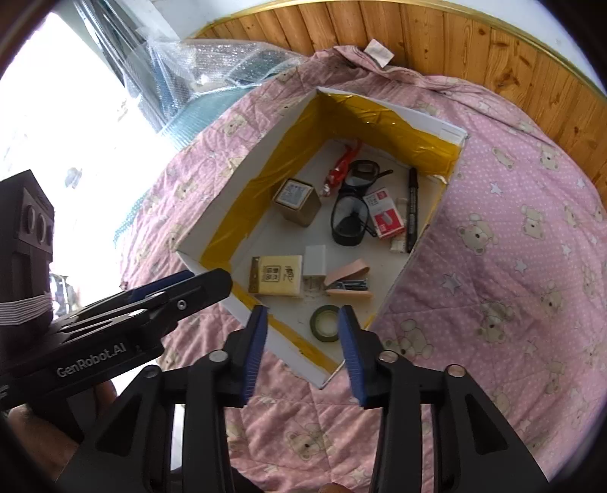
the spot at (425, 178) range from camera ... 309 millimetres
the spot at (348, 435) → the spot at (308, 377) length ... 161 millimetres
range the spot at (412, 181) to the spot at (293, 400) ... 354 millimetres
